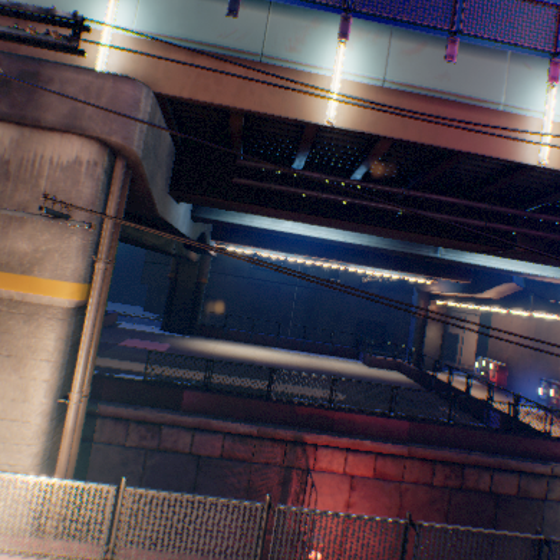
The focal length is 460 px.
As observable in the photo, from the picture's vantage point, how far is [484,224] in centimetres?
1344

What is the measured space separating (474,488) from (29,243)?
18.5 m

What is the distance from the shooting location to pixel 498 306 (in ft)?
97.6

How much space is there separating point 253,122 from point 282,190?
7.93ft

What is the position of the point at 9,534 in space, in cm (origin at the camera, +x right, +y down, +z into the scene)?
(-437, 408, 782)

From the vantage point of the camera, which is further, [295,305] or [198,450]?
[295,305]

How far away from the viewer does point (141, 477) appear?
17993 millimetres

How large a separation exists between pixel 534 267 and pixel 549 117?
11058mm

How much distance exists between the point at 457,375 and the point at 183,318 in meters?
24.5

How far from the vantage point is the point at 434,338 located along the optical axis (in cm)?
4094

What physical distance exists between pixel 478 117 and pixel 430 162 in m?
1.87

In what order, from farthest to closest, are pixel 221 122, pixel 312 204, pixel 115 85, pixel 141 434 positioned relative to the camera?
1. pixel 141 434
2. pixel 312 204
3. pixel 221 122
4. pixel 115 85

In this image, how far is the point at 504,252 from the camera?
1451 cm

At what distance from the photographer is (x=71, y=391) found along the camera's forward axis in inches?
389

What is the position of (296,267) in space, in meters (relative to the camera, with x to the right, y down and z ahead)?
(1.86, -1.55, 51.31)

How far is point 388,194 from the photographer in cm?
1359

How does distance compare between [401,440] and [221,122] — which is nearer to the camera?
[221,122]

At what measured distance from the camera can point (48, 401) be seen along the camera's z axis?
29.4 ft

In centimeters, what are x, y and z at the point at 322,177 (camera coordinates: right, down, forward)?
(122, -300, 1305)

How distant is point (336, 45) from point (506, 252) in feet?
28.3

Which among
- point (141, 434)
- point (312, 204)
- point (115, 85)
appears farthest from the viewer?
point (141, 434)

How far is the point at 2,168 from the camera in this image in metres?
8.71

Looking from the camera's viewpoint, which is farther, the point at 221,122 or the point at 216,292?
the point at 216,292
